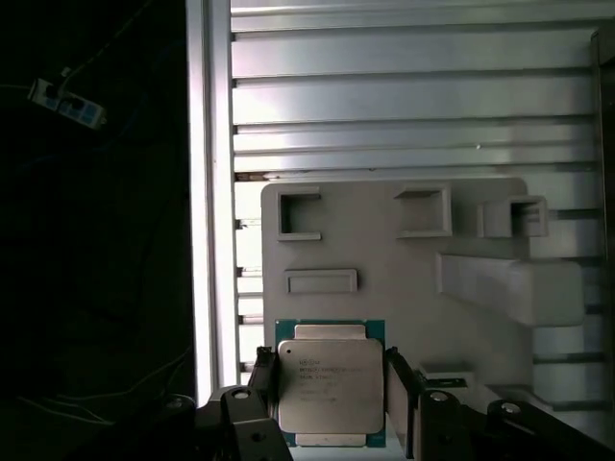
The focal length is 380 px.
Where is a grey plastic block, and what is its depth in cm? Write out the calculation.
Position in the image: (520, 215)
Endpoints: (478, 217), (547, 217)
Size in pixels = 547 - 478 = 69 px
Actual size ~ 4.9 cm
Depth = focal length * actual size / size in pixels = 380 * 4.9 / 69 = 27.0 cm
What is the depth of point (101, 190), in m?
1.148
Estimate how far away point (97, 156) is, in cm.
114.9
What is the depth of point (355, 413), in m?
0.148
